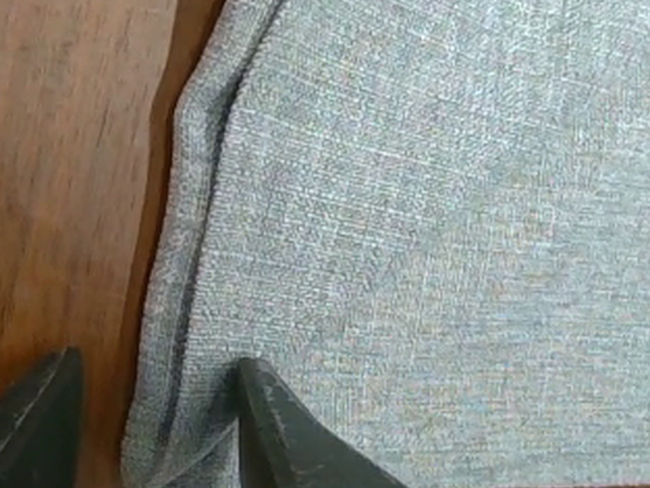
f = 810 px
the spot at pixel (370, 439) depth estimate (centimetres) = 18
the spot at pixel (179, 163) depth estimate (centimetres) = 15
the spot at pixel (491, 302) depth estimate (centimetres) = 19
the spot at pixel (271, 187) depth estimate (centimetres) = 16
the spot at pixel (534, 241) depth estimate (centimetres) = 19
